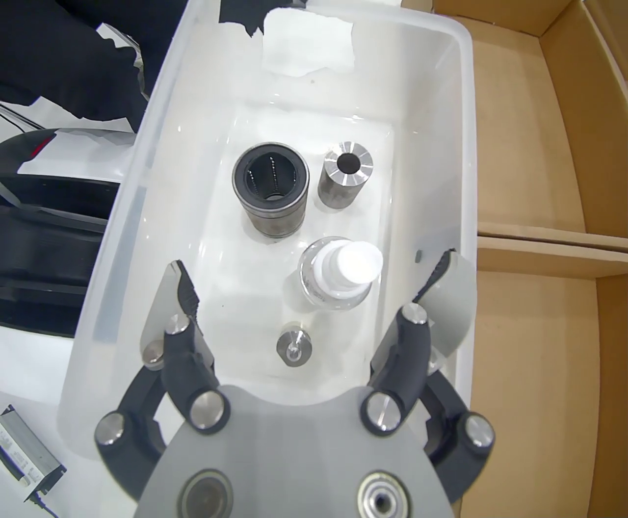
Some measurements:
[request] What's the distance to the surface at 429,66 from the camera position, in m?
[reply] About 0.174 meters.
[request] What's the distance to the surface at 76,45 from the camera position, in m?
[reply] About 0.353 meters.
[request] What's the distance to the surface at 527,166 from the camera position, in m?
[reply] About 0.239 meters.
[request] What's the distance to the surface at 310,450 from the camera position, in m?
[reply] About 0.050 meters.
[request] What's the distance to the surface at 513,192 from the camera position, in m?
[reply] About 0.233 meters.
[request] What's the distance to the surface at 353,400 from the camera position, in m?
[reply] About 0.060 meters.
